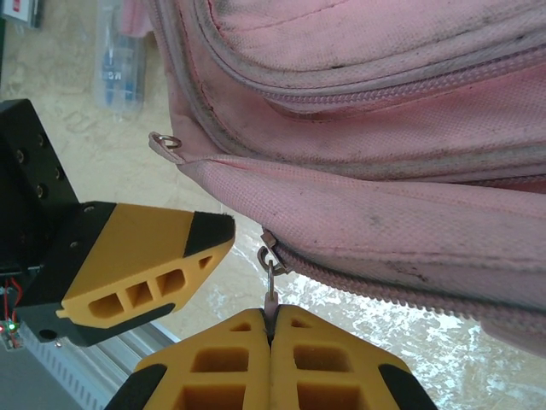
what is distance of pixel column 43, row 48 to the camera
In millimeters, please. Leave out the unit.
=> 329
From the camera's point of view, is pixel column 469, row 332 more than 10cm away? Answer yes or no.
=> Yes
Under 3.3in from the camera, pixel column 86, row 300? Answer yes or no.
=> No
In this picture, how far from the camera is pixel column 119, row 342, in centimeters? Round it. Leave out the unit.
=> 33
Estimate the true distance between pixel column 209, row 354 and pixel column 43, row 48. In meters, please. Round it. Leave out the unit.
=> 0.38
